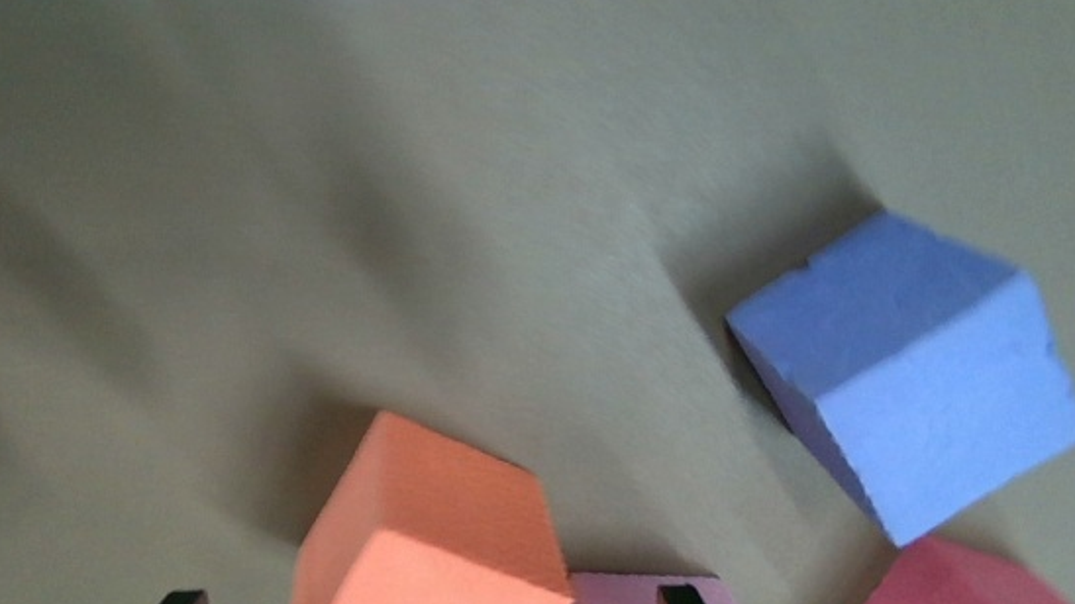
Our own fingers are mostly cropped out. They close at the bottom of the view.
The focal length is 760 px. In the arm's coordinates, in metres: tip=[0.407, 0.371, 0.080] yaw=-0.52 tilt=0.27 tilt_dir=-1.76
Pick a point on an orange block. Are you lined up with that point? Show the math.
Orange block: at (422, 581)
Going straight down, the gripper lands at: (423, 410)
Error right in the picture ≈ -0.003 m
Error up in the picture ≈ -0.019 m
Picture right, in the arm's axes = (cos(yaw), sin(yaw)) = (cos(-0.52), sin(-0.52)) = (0.868, -0.497)
Picture up, in the arm's axes = (-sin(yaw), cos(yaw)) = (0.497, 0.868)
Move = error right * picture right + error up * picture up = -0.003 * (0.868, -0.497) + (-0.019) * (0.497, 0.868) = (-0.012, -0.015) m
Goal = tip + move = (0.407, 0.371) + (-0.012, -0.015) = (0.395, 0.356) m
Distance to move = sqrt((-0.012)^2 + (-0.015)^2) = 0.019 m
Lined up (within 0.02 m)? 0.019 < 0.02, so yes
